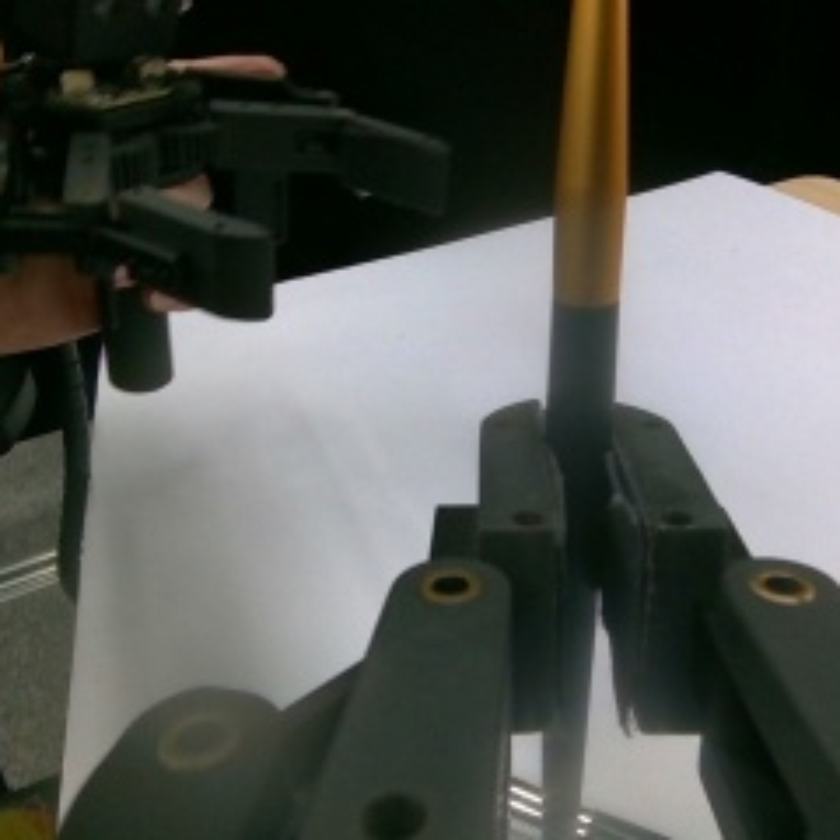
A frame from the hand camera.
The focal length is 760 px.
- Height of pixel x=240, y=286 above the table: 14.8 cm
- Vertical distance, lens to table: 21.9 cm
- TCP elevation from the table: 14.8 cm
